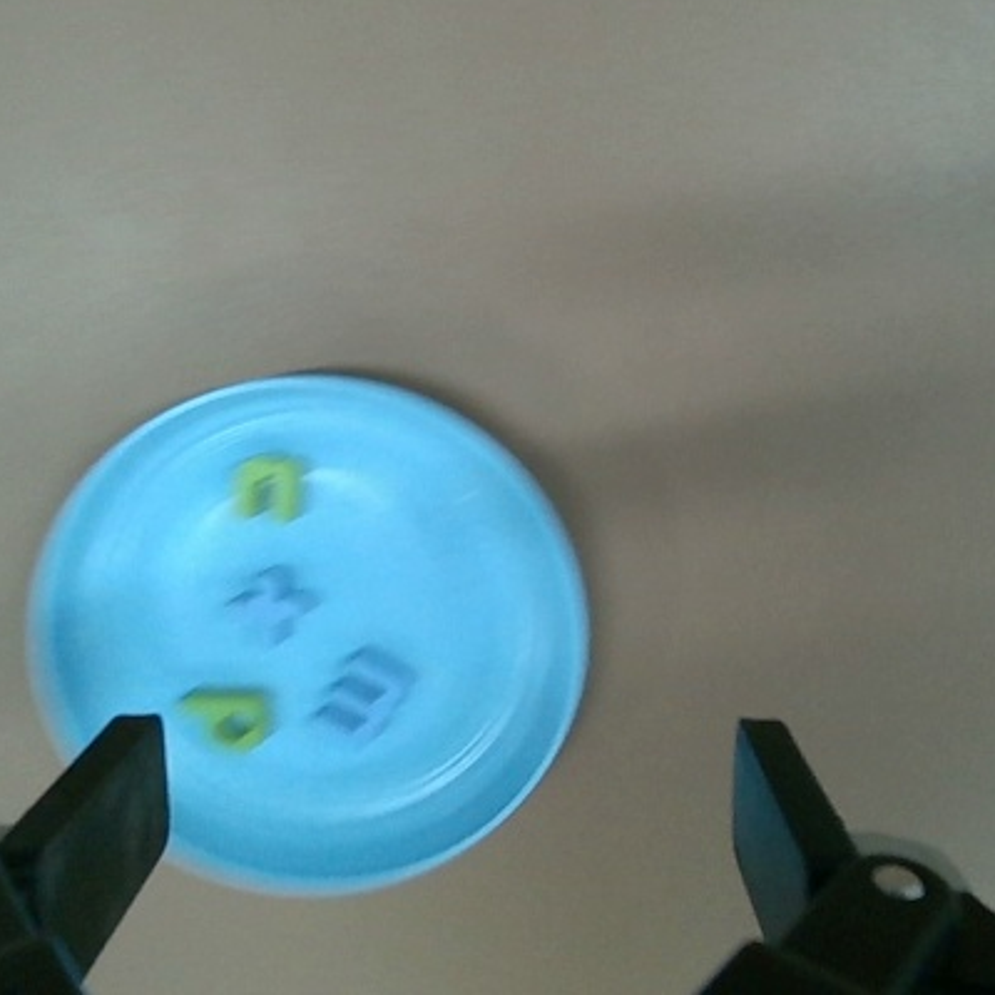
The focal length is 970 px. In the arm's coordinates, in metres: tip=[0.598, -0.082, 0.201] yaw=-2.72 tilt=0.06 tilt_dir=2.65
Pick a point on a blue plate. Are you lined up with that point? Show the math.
Blue plate: at (312, 570)
Where the gripper would land: (464, 502)
Gap right in the picture ≈ -0.058 m
Gap up in the picture ≈ -0.025 m
Picture right, in the arm's axes = (cos(yaw), sin(yaw)) = (cos(-2.72), sin(-2.72)) = (-0.912, -0.409)
Picture up, in the arm's axes = (-sin(yaw), cos(yaw)) = (0.409, -0.912)
Move = gap right · picture right + gap up · picture up = -0.058 · (-0.912, -0.409) + (-0.025) · (0.409, -0.912) = (0.043, 0.047) m
Goal = tip + move = (0.598, -0.082) + (0.043, 0.047) = (0.641, -0.035) m
Length of the move = √(0.043² + 0.047²) = 0.064 m
Lined up (within 0.02 m)? 0.064 ≥ 0.02, so no
